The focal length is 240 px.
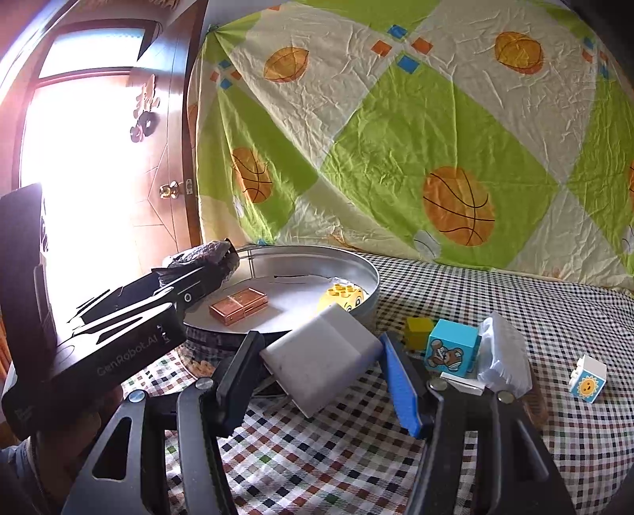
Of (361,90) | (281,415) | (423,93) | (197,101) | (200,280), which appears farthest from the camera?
(197,101)

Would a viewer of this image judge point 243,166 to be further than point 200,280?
Yes

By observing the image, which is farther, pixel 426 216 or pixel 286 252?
pixel 426 216

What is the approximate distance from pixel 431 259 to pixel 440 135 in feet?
0.87

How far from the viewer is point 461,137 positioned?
0.35m

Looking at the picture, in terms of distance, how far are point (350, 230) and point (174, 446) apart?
526 mm

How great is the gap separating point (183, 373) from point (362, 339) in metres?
0.20

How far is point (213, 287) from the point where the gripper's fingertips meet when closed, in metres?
0.08

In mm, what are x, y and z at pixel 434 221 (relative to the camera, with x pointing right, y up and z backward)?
(233, 104, -448)

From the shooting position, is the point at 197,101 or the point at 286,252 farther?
the point at 197,101

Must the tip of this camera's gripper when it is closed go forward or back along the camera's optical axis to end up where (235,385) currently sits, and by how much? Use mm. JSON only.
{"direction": "back", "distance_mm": 57}

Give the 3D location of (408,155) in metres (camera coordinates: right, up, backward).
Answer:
(0.175, 0.230, -0.417)

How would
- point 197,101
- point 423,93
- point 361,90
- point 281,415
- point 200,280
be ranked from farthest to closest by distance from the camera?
point 197,101
point 361,90
point 423,93
point 281,415
point 200,280

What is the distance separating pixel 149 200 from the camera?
0.85m

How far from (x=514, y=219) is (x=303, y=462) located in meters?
0.51

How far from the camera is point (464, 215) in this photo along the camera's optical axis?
0.41 meters

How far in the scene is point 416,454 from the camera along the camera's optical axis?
0.12m

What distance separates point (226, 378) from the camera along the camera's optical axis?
7.5 cm

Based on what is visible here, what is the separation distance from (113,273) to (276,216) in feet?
4.56

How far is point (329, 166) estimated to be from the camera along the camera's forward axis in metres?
0.51

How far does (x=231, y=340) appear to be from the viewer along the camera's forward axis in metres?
0.16

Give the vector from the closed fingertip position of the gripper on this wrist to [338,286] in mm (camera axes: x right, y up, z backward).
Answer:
(21, 20, -158)

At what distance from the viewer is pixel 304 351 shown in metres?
0.10

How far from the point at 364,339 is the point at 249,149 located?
0.63m

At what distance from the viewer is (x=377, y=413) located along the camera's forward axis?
6.53 inches

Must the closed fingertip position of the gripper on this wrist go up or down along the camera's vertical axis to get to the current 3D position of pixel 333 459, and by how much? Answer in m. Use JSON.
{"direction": "down", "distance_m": 0.090}

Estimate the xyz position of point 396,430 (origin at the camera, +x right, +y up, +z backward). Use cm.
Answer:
(5.7, -11.8, -14.7)
